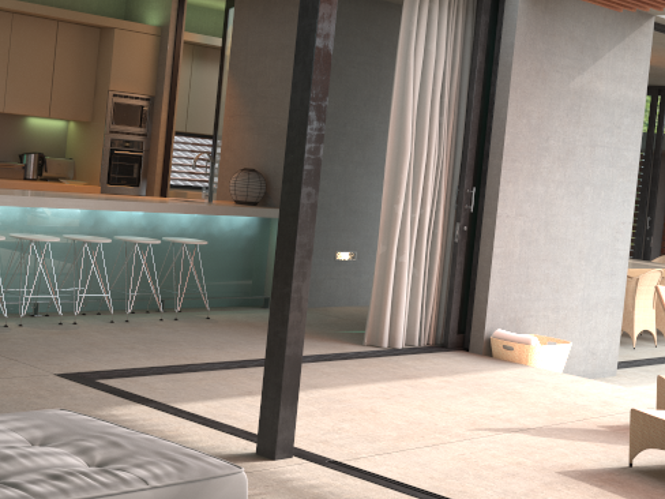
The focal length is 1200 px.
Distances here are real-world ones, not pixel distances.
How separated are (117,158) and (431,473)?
7.02 m

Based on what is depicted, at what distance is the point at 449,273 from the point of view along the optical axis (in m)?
9.74

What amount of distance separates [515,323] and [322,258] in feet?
7.13

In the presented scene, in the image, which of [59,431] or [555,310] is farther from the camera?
[555,310]

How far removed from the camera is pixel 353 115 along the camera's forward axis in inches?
449

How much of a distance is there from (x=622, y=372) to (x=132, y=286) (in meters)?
4.69

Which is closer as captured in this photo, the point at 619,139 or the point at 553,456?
the point at 553,456

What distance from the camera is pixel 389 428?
655cm

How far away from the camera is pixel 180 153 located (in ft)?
44.5

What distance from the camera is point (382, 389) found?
7.67 metres

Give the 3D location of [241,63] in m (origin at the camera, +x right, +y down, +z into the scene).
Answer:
(-0.86, -1.77, 11.35)

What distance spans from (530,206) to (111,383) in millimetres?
4269

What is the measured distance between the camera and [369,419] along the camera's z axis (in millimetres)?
6734

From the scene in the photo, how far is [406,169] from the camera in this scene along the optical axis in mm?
9158

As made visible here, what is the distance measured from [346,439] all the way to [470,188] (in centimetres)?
380

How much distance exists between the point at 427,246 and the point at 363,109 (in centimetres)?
240

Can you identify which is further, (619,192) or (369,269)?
(369,269)

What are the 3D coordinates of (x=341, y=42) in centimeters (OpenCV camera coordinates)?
(8, -192, 1114)

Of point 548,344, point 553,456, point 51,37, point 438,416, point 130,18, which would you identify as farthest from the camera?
point 130,18

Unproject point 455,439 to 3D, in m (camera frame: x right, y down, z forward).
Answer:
(0.64, 1.00, 6.47)

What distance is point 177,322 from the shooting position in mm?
9413

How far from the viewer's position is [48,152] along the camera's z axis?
12.0 m

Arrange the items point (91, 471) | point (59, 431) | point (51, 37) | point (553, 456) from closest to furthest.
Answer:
point (91, 471)
point (59, 431)
point (553, 456)
point (51, 37)
